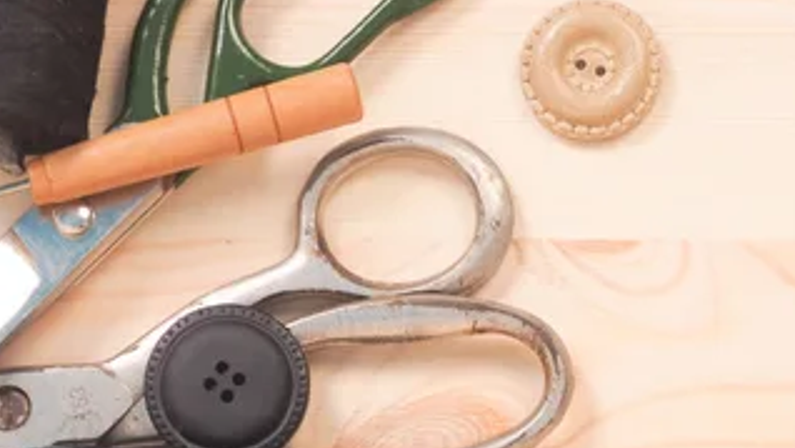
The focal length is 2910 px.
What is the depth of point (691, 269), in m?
0.526
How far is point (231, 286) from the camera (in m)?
0.511
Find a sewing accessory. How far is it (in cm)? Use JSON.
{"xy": [166, 146], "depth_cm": 49.9}
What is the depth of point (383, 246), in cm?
52.3
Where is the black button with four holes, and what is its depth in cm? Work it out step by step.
Position in the image: (228, 384)
Opposite edges: (146, 384), (308, 384)
Span in pixels = 308 - 146 = 162 px
True span ~ 2.8 cm
Depth = focal length * true span / span in pixels = 2910 * 2.8 / 162 = 50.3 cm
